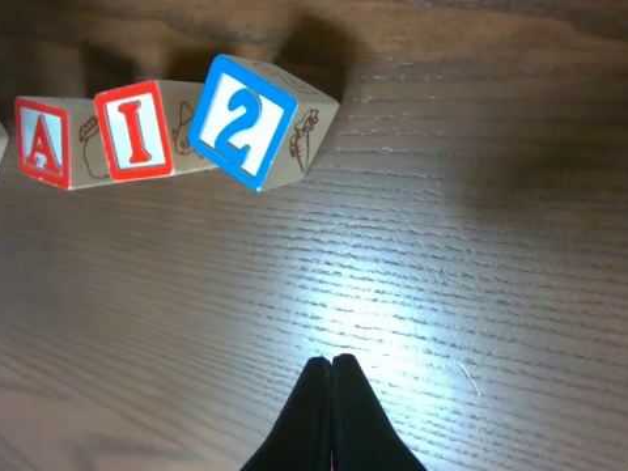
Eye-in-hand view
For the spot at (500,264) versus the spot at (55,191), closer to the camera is the spot at (500,264).
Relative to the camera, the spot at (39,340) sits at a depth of 251 mm.
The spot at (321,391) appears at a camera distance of 77 mm.
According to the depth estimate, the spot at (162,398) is 215 mm from the camera.
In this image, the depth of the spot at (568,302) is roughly 122 mm.
